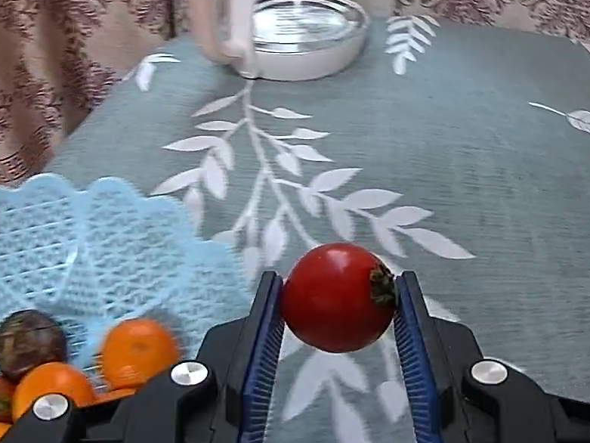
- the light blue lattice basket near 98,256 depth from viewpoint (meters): 0.232
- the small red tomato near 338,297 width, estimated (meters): 0.028
